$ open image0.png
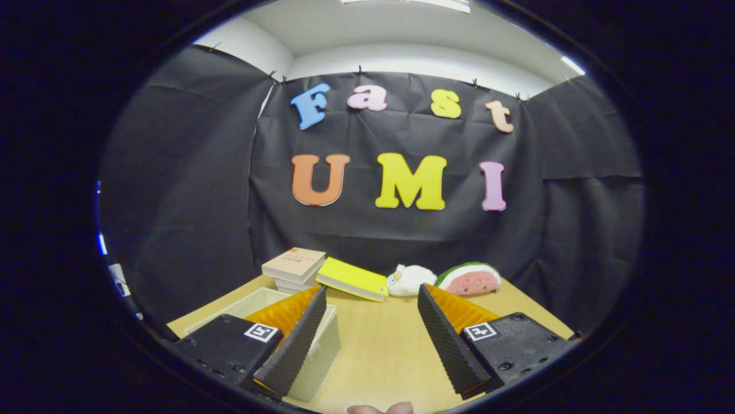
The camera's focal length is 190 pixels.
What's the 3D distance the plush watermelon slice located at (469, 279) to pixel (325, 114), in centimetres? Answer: 123.9 cm.
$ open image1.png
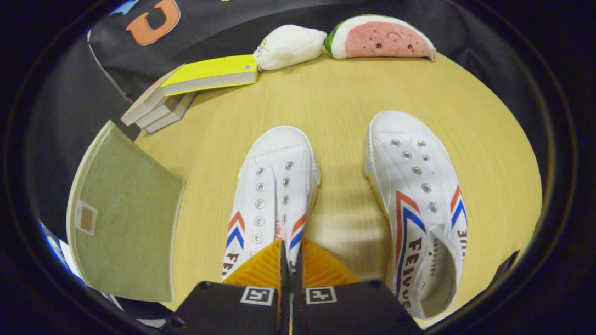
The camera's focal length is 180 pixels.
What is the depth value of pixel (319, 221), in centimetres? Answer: 17.1 cm.
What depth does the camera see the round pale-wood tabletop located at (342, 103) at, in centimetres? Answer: 25.7 cm.
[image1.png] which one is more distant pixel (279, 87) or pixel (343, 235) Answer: Pixel (279, 87).
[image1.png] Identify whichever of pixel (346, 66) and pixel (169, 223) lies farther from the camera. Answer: Pixel (346, 66).
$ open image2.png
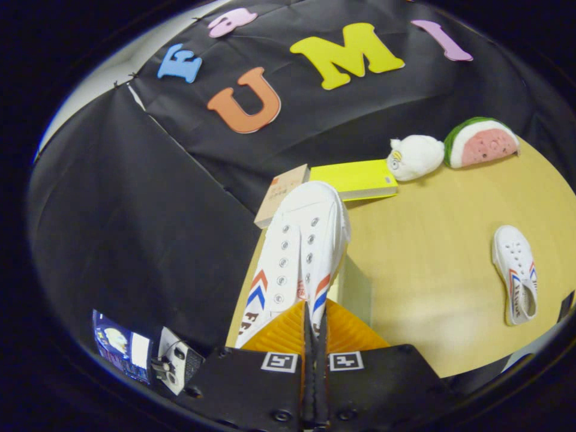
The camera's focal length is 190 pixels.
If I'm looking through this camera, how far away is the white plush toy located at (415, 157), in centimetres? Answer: 43.5 cm.
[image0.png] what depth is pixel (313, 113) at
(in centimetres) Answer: 96.7 cm.
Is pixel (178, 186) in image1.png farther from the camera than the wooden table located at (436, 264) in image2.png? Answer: No.
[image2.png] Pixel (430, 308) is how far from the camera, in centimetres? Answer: 24.9 cm.
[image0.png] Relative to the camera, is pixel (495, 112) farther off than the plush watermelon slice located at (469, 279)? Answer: Yes.
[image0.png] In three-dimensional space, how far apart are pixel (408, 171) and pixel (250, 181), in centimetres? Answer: 92.8 cm.
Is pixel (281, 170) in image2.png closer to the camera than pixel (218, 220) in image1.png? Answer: No.
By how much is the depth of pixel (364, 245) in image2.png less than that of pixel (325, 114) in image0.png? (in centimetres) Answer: 50.6 cm.
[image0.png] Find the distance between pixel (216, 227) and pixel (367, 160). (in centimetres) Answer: 92.2 cm.
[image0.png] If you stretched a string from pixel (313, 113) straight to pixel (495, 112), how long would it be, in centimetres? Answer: 118.1 cm.
